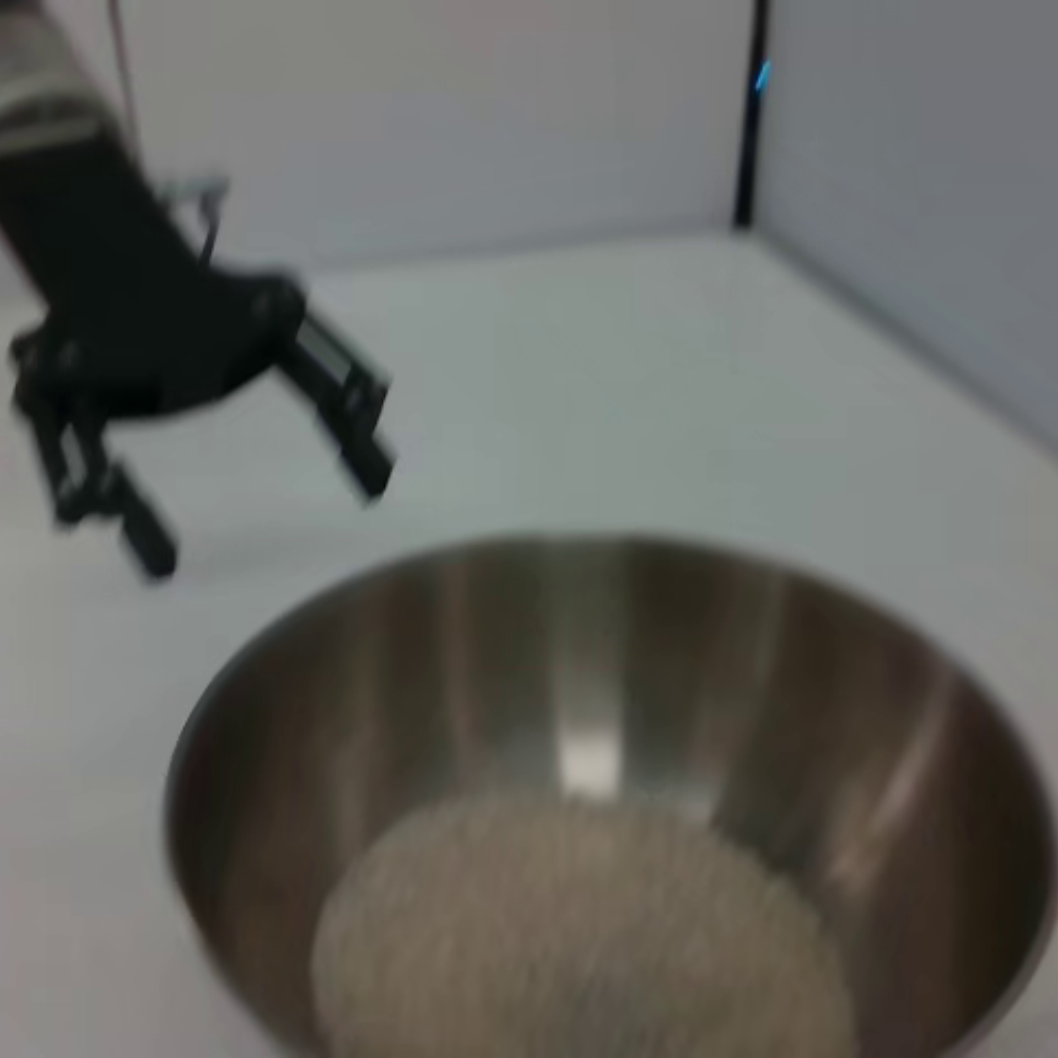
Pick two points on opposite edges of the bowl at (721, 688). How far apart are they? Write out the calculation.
Physical size: about 21.7 cm
Edges: (168, 795), (1048, 799)
Apparent size = sqrt((1048 - 168)^2 + (799 - 795)^2) = 880 px
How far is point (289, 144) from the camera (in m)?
0.80
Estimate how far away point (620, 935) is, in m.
0.39
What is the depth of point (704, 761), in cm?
42.3
